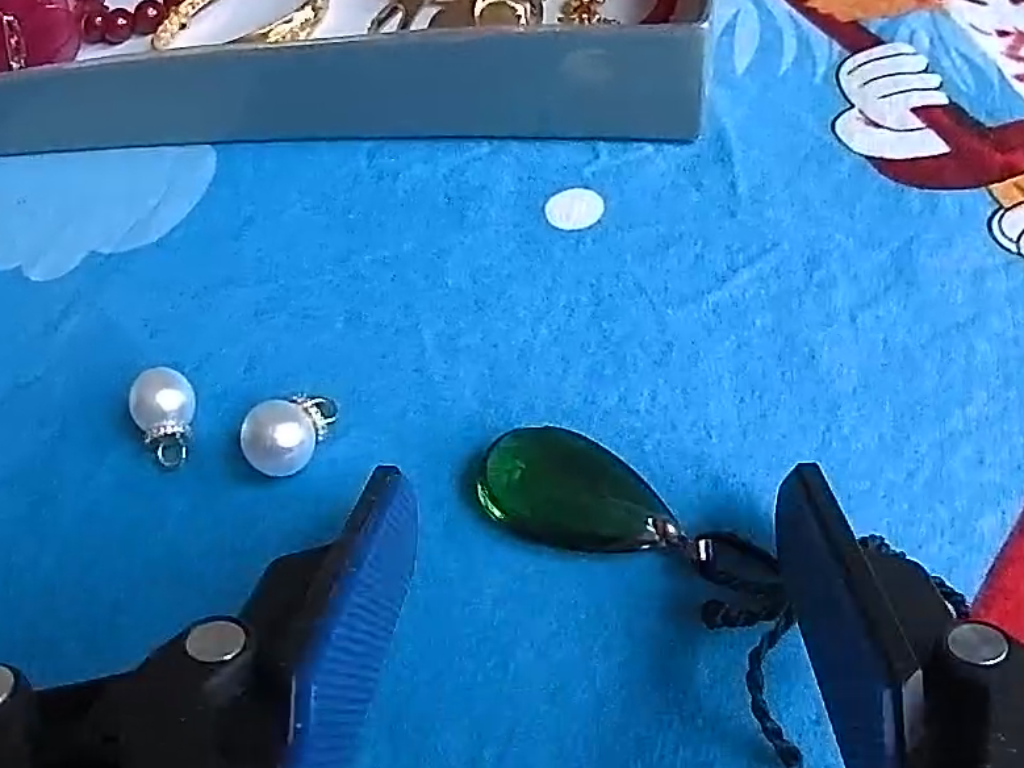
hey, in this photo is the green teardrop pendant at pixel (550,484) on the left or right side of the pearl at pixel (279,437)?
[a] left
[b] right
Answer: b
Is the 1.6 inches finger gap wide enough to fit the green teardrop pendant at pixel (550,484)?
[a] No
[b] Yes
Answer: b
